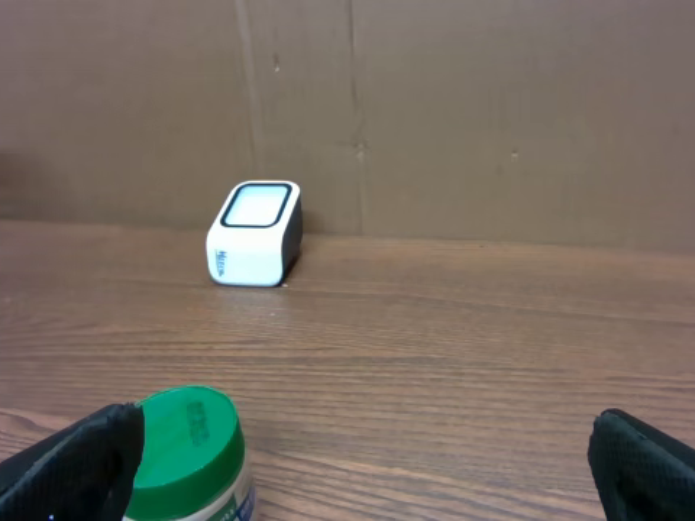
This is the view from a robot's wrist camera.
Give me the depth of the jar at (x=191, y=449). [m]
0.227 meters
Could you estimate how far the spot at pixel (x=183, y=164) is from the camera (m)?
0.691 meters
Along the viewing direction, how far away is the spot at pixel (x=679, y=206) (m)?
0.521 meters
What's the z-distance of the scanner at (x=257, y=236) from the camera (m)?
0.518 meters
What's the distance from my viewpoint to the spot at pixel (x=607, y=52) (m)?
0.481 meters
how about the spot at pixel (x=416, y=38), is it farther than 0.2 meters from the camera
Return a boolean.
True
